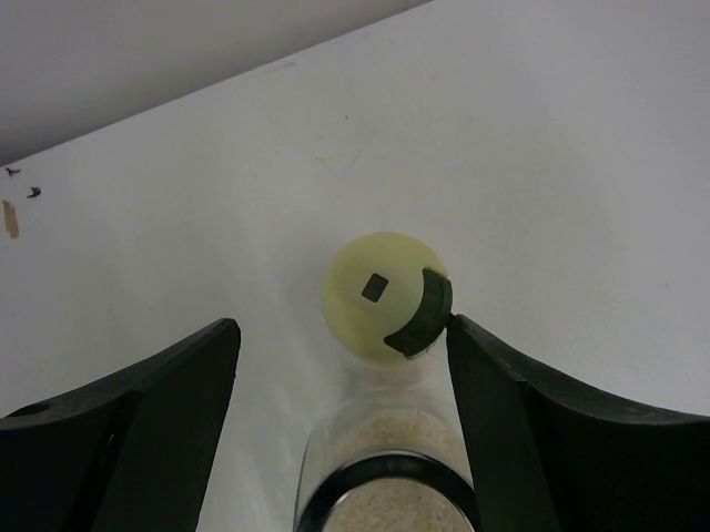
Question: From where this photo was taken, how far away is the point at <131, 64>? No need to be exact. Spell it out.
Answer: Twenty-nine centimetres.

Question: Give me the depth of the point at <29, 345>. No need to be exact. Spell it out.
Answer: Twenty-eight centimetres.

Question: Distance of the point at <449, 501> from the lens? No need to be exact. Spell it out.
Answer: Fourteen centimetres.

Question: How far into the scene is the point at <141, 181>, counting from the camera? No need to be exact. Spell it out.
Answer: Thirty centimetres.

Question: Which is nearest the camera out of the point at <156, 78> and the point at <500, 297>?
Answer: The point at <500, 297>.

